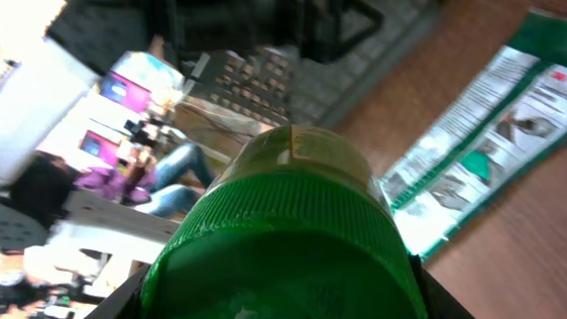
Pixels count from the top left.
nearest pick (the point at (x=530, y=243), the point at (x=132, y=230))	the point at (x=530, y=243)
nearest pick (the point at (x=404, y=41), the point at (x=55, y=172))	the point at (x=55, y=172)
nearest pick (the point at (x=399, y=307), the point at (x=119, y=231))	the point at (x=399, y=307)
